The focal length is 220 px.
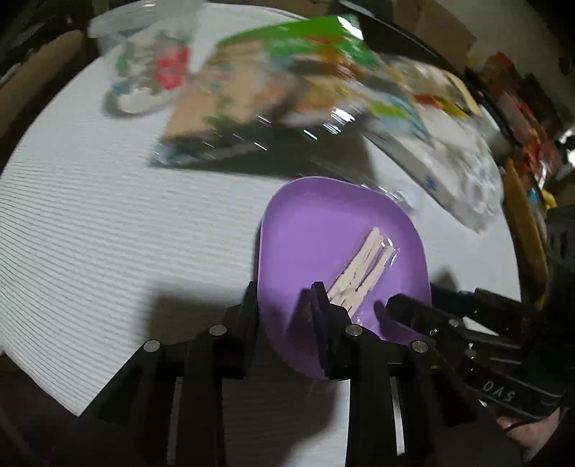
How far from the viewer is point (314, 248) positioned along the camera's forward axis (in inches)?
5.90

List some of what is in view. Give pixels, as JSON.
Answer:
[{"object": "table", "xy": [90, 215]}, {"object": "clear tub", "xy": [143, 60]}]

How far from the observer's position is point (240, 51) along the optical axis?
0.201 metres

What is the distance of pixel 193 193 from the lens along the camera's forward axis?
0.477 ft

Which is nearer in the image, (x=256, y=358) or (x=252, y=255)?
(x=256, y=358)

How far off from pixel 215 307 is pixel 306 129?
0.407 ft

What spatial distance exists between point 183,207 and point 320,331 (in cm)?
11.5

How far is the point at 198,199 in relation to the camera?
0.145 meters

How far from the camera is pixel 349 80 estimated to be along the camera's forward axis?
0.146m

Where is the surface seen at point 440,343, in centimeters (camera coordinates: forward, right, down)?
(8.9, 8.6, 6.2)

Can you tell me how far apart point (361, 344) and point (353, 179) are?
0.495 ft

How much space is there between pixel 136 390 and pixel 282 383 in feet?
0.308

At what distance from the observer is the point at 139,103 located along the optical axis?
0.149m

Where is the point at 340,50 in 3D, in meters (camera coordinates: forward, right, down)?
(0.175, 0.059, -0.197)

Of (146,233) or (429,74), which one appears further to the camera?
(429,74)

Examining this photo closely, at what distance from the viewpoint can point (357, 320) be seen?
0.453 ft

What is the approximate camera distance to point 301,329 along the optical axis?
0.415 feet

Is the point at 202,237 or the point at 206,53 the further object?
the point at 206,53
